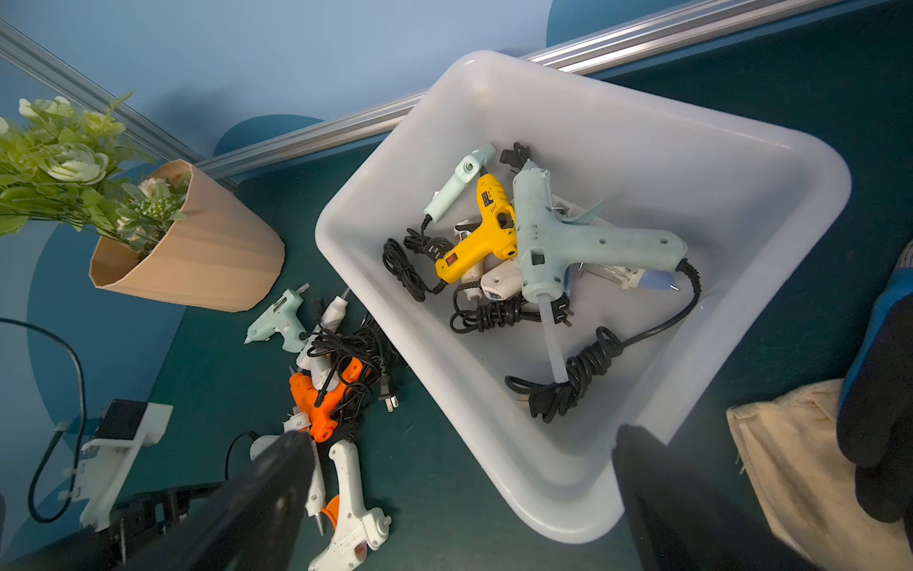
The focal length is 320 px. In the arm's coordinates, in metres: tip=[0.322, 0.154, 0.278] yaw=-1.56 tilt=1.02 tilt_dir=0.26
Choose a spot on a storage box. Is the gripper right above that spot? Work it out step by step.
Storage box: pixel (737, 183)
Where the gripper would land: (553, 459)
Gap right in the picture: about 0.177 m
Gap up in the picture: about 0.185 m
Picture right, in the arm's axes = (cos(yaw), sin(yaw)) = (cos(-1.56), sin(-1.56)) = (0.011, -1.000)
Picture up, in the arm's axes = (-sin(yaw), cos(yaw)) = (1.000, 0.011)
Move = gap right * picture right + gap up * picture up = 0.177 * (0.011, -1.000) + 0.185 * (1.000, 0.011) = (0.187, -0.175) m
New position = tip + move = (0.322, 0.154) + (0.187, -0.175) = (0.509, -0.021) m
Distance to move = sqrt(0.187^2 + (-0.175)^2) = 0.256 m
Lined up (within 0.02 m)? 0.256 >= 0.02, so no
